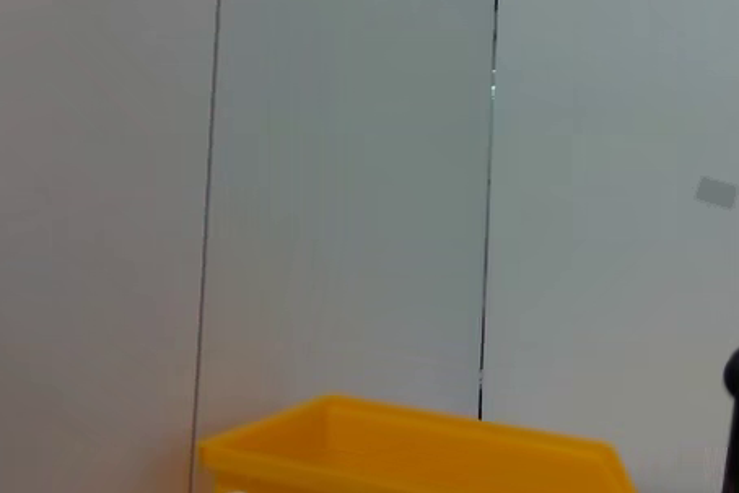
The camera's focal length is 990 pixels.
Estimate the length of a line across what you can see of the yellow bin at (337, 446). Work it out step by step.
Actual size ≈ 22.6 cm
Edge pixels: (201, 448), (611, 448)
Size in the image = 611 - 201 = 410 px
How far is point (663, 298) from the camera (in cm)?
85.2
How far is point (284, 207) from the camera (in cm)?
64.0
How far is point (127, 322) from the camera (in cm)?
52.2
